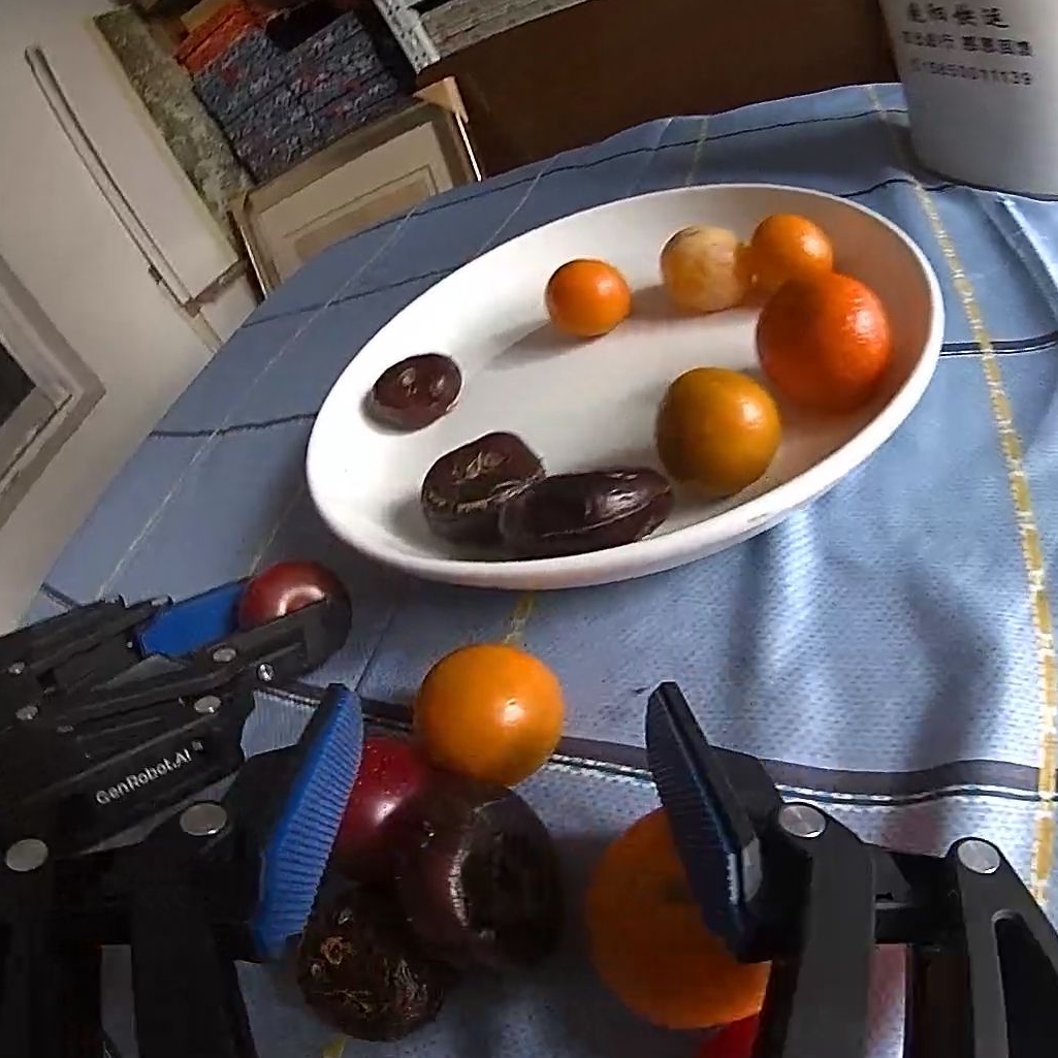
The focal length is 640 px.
Is less or more of the small red tomato seen at x=292, y=584 found on the photo's left half than on its right half?
Answer: more
If this photo were mirrored left-to-right, would the small red tomato seen at x=292, y=584 then appear to the left of the dark fruit seen at x=584, y=510?
Answer: no
